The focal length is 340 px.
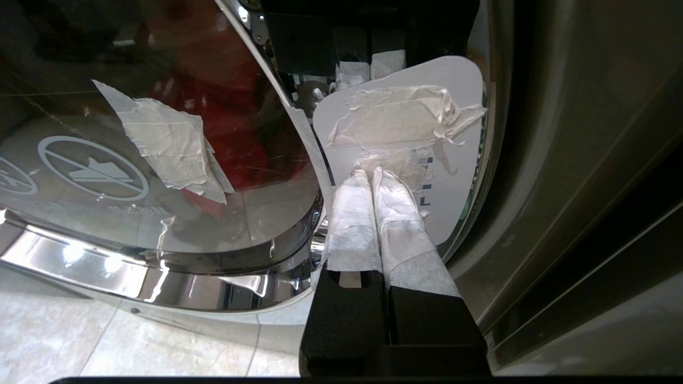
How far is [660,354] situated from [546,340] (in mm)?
88

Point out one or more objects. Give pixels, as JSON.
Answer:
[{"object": "taped white label", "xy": [405, 154]}]

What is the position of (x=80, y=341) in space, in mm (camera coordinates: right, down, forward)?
(-556, 313, 724)

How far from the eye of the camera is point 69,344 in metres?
0.725

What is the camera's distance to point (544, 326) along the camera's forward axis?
10.78 inches

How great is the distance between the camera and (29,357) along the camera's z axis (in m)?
0.730

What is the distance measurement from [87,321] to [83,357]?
7.6 cm

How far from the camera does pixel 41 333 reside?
2.488 feet

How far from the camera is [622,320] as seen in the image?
0.681 feet

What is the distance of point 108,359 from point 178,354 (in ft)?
0.489

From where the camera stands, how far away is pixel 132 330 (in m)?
0.720

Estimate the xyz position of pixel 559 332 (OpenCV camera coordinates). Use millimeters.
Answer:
(168, 108, 265)

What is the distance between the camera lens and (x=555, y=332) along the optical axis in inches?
10.60

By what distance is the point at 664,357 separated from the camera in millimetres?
199
